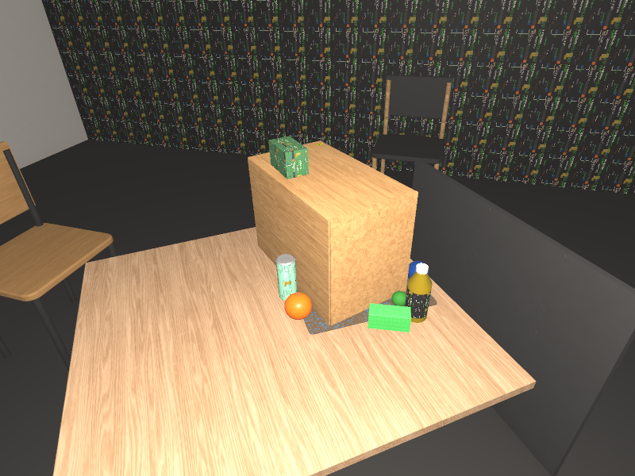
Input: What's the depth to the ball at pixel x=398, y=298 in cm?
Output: 111.4 centimeters
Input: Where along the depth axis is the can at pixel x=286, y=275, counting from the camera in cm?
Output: 111.6 centimeters
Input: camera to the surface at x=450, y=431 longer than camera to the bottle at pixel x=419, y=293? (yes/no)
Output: yes
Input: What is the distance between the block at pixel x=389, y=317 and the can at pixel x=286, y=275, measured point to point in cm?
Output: 29.9 centimeters
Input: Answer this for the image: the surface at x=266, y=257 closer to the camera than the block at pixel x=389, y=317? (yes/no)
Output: no
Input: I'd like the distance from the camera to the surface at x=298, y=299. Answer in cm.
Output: 107.4 centimeters
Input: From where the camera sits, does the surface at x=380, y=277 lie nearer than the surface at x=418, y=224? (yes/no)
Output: yes
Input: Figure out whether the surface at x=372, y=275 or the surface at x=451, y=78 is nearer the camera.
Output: the surface at x=372, y=275
